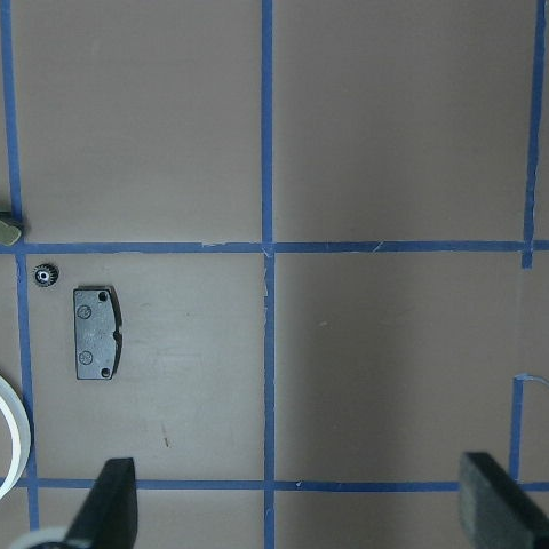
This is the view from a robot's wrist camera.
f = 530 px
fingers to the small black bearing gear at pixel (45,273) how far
41 centimetres
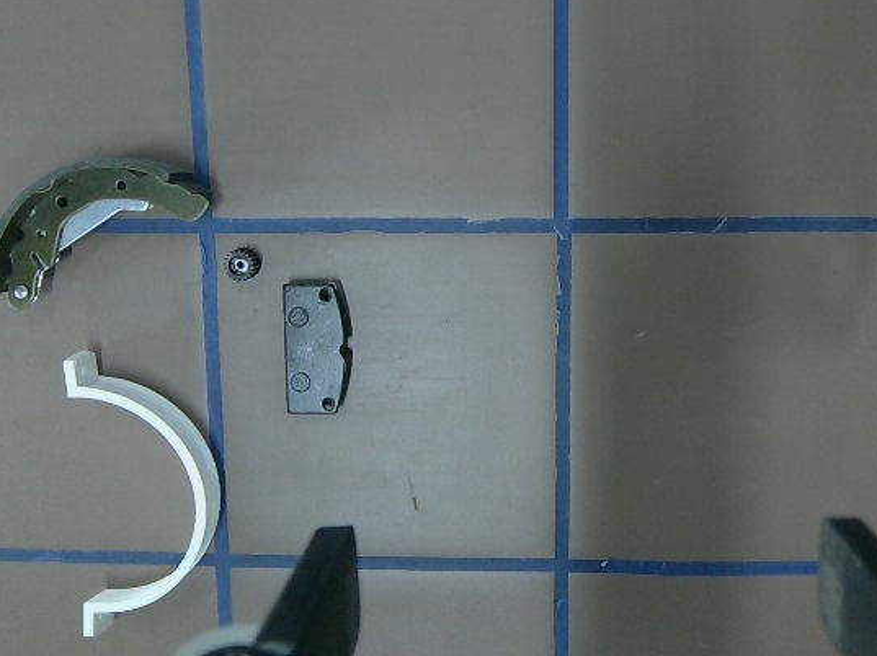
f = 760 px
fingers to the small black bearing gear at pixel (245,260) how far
40 centimetres
